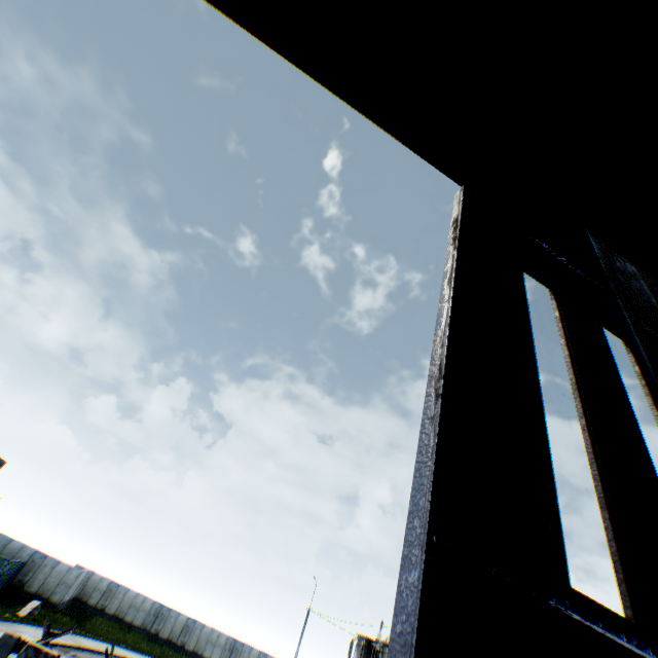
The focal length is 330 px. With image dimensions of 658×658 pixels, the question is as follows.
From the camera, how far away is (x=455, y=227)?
4656mm

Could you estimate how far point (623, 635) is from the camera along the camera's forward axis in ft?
6.98

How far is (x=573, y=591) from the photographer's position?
2.20m

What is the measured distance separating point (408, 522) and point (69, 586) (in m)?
46.4

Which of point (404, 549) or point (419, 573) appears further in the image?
point (404, 549)

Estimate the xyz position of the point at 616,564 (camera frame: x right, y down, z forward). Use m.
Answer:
(2.26, 1.86, 2.59)

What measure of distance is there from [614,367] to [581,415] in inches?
59.0

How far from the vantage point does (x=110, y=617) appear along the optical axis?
40625 mm

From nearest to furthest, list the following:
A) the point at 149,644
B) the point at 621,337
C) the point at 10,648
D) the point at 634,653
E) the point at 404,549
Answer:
the point at 404,549 < the point at 634,653 < the point at 621,337 < the point at 10,648 < the point at 149,644

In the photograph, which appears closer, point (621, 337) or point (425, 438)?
point (425, 438)

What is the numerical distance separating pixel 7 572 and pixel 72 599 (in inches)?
628

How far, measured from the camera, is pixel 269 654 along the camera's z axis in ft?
148

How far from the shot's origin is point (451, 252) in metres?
4.23

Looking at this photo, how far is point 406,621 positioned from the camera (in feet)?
5.54

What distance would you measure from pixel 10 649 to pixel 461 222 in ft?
95.2

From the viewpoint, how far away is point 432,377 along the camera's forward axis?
2863mm

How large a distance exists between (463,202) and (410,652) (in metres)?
5.31

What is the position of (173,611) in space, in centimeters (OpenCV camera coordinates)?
(-2054, 3721, 4338)

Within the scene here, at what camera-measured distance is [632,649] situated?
7.08 feet

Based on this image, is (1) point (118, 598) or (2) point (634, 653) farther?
(1) point (118, 598)

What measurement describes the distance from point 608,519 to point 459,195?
4.69m

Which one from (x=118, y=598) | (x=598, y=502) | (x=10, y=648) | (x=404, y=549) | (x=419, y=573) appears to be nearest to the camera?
(x=419, y=573)

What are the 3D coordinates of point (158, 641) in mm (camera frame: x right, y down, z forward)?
(-21382, 39212, 41344)
